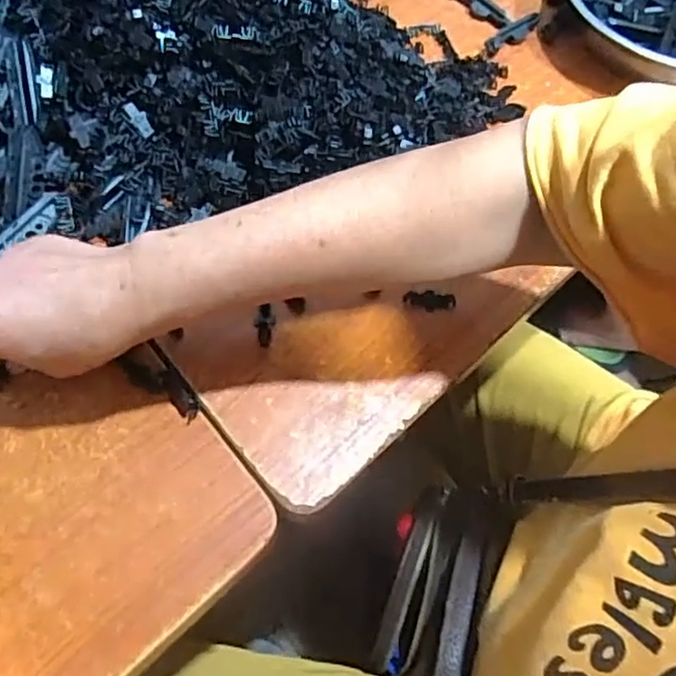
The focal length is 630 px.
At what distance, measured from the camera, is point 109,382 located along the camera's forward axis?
0.41 meters

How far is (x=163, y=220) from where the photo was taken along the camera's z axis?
1.431ft

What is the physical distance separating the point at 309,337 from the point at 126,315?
136mm

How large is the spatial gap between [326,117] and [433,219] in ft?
0.52

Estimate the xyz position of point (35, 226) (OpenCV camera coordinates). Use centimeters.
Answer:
(-21.4, -7.9, 43.0)

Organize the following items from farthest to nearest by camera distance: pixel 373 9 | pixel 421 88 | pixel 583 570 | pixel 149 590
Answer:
1. pixel 373 9
2. pixel 421 88
3. pixel 149 590
4. pixel 583 570

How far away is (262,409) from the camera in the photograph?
405 mm

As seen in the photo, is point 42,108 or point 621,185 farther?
point 42,108

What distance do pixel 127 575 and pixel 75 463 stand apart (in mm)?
70

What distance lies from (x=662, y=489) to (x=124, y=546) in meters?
0.28

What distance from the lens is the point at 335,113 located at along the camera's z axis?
0.43 metres

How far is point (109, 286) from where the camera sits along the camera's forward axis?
32.9 cm

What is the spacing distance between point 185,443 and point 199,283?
0.376 feet

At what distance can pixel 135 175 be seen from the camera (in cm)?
43.5

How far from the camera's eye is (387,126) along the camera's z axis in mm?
447

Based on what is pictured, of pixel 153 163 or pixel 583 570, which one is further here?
pixel 153 163

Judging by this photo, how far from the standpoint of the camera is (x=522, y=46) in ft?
1.88

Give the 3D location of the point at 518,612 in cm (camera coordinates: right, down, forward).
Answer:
(9.5, 14.1, 37.3)

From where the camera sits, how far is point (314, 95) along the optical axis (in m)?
0.43

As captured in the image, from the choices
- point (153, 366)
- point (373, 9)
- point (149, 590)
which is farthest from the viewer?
point (373, 9)

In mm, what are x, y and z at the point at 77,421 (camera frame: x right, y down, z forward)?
(-160, 48, 395)

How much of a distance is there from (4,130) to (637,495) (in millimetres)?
462
